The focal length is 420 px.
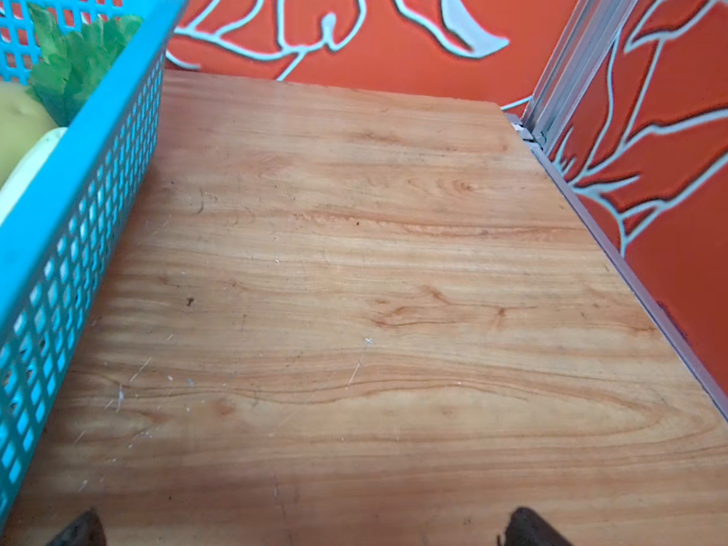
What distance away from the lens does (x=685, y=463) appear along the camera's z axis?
223 mm

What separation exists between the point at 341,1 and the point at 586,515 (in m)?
0.42

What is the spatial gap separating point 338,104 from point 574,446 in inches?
12.90

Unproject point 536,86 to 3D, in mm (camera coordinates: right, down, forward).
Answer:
(187, -193, 505)

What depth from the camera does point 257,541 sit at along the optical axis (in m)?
0.15

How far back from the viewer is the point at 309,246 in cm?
26.7

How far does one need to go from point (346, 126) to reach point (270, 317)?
0.22m

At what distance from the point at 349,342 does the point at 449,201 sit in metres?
0.16

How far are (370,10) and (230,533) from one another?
433mm

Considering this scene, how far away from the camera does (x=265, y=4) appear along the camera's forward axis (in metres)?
0.40

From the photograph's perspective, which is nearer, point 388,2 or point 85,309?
point 85,309

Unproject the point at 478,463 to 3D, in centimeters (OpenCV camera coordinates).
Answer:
(5.0, 8.2, 19.5)

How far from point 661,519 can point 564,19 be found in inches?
17.24

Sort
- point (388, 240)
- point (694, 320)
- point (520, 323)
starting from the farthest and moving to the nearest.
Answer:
point (694, 320) → point (388, 240) → point (520, 323)

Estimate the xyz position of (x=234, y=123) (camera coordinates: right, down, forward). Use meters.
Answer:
(-0.112, -0.119, 0.348)

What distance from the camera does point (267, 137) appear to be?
345 mm

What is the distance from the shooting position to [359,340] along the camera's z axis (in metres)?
0.23

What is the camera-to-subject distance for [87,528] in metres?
0.08

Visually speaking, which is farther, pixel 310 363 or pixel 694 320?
pixel 694 320

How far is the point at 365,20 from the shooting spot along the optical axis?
426 mm

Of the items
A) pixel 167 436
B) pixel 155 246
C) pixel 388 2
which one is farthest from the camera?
pixel 388 2

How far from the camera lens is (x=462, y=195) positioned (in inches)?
13.59

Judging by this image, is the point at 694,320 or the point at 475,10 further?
the point at 475,10
